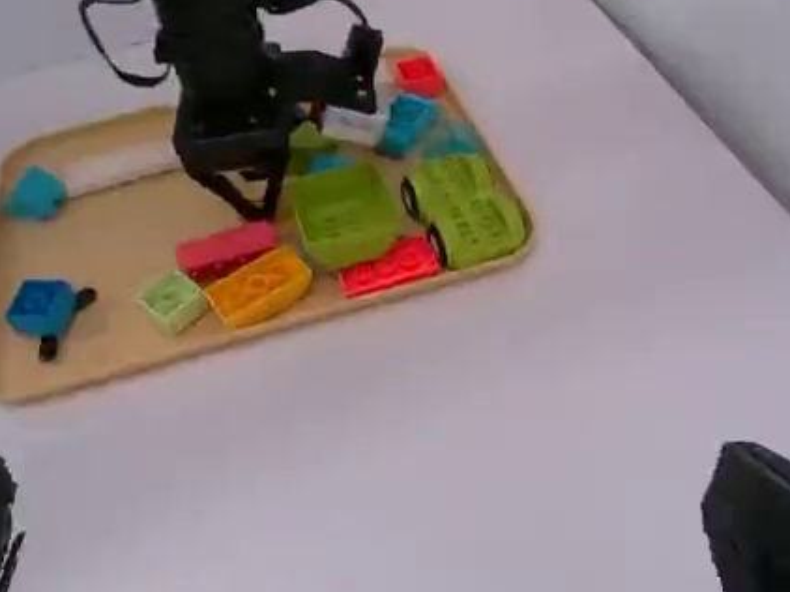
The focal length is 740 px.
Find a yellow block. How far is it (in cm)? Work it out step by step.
Position in the image: (263, 289)
Endpoints: (220, 312), (305, 265)
Size in pixels = √((305 - 220)² + (312 - 265)²) = 97 px
Actual size ≈ 6.2 cm
Distance from the camera = focal length · actual size / size in pixels = 740 · 6.2 / 97 = 47.3 cm
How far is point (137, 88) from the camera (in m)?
0.689
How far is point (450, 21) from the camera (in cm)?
71.0
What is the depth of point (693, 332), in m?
0.441
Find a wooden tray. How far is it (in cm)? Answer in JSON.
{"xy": [113, 238], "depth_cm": 54.5}
